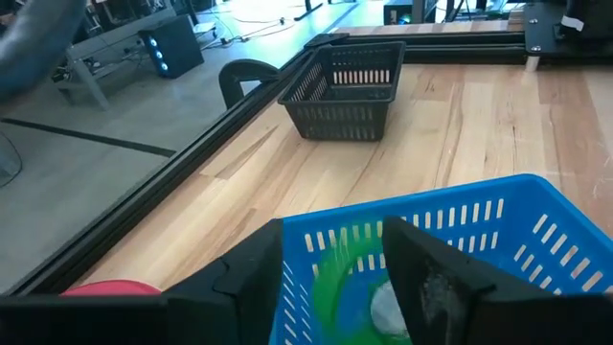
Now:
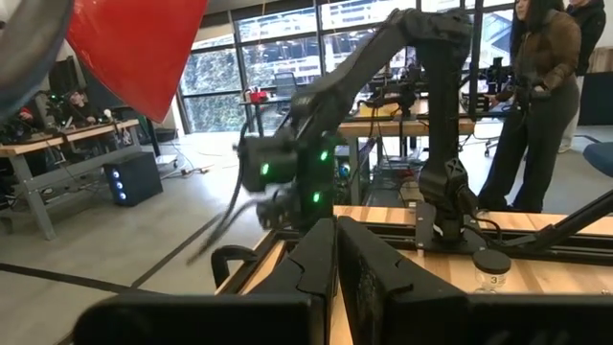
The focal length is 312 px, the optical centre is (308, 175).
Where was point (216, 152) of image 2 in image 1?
[257, 19]
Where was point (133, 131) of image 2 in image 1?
out of view
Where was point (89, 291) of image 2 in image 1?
[145, 155]
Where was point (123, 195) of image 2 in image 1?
[164, 66]
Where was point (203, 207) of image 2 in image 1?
hidden
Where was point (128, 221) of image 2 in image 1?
[173, 92]
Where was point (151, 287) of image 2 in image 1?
hidden
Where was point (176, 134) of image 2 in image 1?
[214, 1]
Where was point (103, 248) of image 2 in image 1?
[153, 117]
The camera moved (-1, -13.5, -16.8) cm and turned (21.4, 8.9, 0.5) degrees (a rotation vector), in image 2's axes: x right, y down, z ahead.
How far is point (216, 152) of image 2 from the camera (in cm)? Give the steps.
Same point in image 1: (257, 19)
Lens distortion: small
With the camera's turn undone = (257, 19) rotated by (-21.4, -8.9, -0.5) degrees = (212, 145)
Disparity in y = 145 - 152 = -7 px, too small to triangulate
Estimated depth ≈ 490.2 cm
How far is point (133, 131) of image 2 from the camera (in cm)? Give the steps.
Same point in image 1: out of view, so can't triangulate
Estimated depth ≈ 354.9 cm
